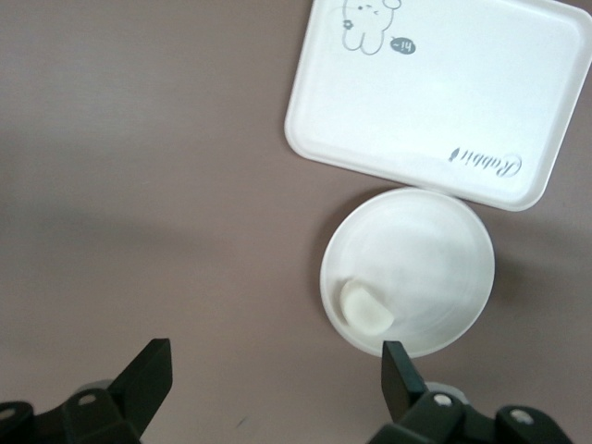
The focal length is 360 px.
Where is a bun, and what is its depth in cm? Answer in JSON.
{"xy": [367, 310], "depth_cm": 42.4}
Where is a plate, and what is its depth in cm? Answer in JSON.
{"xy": [415, 249], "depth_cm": 42.3}
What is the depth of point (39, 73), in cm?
36.6
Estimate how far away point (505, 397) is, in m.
0.469
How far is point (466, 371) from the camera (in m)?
0.459
